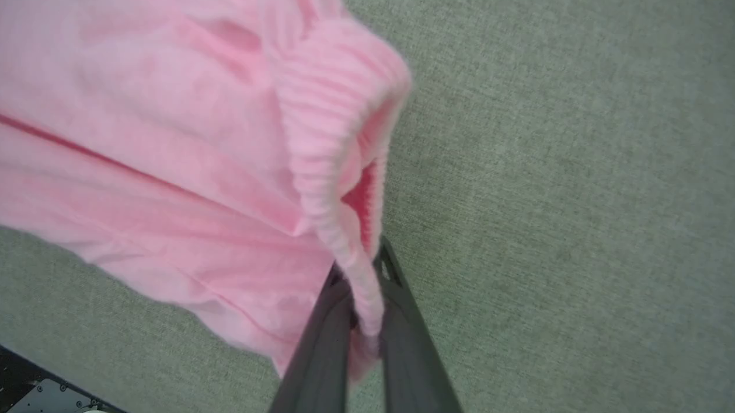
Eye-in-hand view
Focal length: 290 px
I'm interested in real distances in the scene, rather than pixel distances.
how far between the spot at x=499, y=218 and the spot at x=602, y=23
Best guess: 4.4 inches.

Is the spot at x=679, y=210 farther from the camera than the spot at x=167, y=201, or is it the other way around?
The spot at x=679, y=210 sits farther back.

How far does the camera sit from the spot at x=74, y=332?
Somewhere near 5.2 inches.

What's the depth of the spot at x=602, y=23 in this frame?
Estimated at 5.3 inches.

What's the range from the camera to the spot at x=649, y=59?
That's 5.3 inches.

